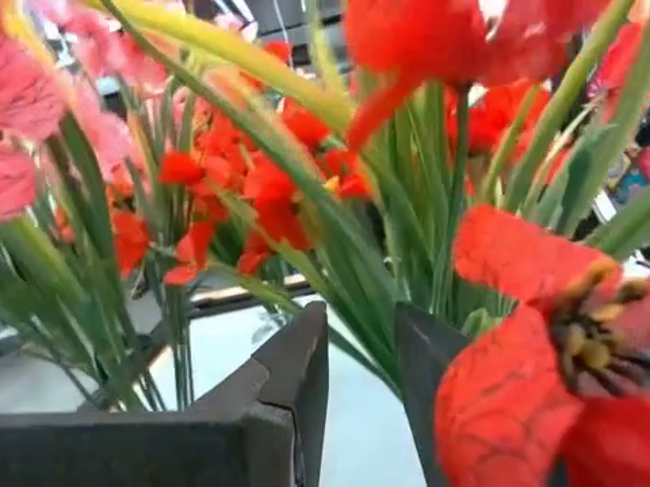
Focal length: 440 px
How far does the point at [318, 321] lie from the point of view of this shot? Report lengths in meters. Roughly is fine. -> ~0.09 m.
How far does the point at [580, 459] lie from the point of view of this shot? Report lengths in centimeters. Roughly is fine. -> ~4 cm.
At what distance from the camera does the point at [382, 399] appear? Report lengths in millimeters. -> ~440 mm.
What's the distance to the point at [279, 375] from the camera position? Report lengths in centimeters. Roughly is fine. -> ~7 cm.
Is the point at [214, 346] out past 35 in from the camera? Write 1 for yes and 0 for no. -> 0
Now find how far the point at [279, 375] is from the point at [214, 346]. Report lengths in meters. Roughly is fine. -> ~0.64 m.
